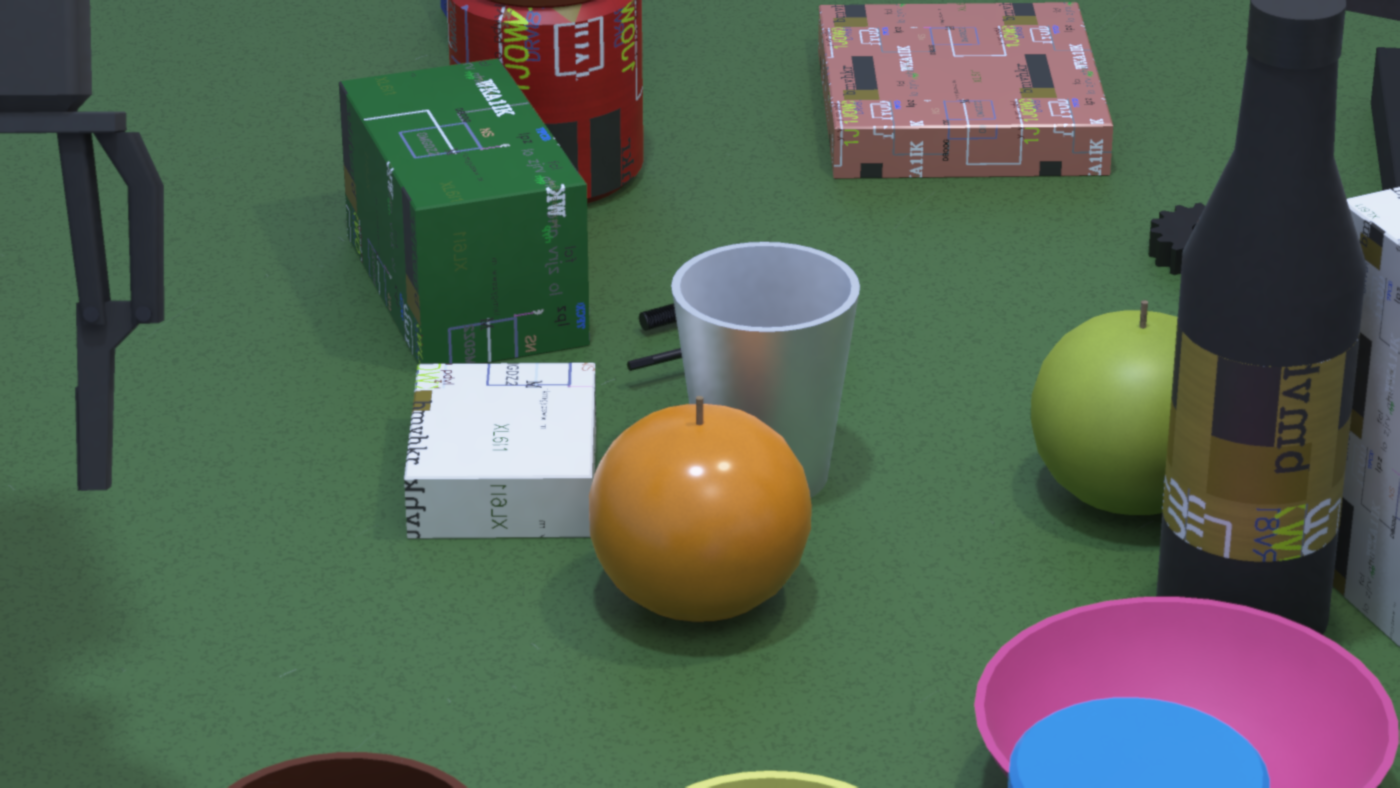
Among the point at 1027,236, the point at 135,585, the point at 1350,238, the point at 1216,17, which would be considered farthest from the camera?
the point at 1216,17

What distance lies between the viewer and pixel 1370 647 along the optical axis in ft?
3.906

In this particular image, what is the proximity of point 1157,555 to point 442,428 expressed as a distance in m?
0.263

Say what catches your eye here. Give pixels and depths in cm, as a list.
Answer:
- box (501, 451): 125.3 cm

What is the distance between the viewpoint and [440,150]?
136.1 centimetres

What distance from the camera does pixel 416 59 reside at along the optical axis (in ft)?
5.276

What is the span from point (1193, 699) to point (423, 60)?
60.0cm

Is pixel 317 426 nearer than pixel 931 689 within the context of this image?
No

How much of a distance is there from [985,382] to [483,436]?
0.687 feet

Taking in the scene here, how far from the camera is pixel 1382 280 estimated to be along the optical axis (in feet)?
3.777

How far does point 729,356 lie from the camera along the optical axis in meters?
1.230

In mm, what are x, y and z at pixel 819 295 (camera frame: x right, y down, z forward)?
(44, -36, 1274)

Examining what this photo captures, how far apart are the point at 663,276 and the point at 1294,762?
40.2 cm

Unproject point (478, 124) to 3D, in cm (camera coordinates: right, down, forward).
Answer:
(-8.8, -10.7, 138.1)

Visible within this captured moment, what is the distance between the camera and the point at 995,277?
56.01 inches

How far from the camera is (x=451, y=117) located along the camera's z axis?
138.7 cm

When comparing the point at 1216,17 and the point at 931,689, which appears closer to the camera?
the point at 931,689

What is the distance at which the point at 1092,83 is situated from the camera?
1526 mm
